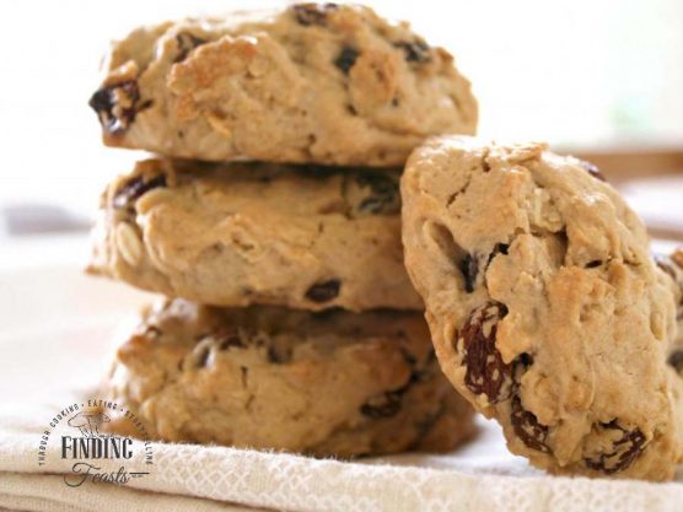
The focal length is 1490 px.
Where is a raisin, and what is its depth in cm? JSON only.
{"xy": [485, 354], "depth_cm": 24.6}
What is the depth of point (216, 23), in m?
0.28
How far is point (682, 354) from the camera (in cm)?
28.1
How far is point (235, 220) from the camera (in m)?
0.27
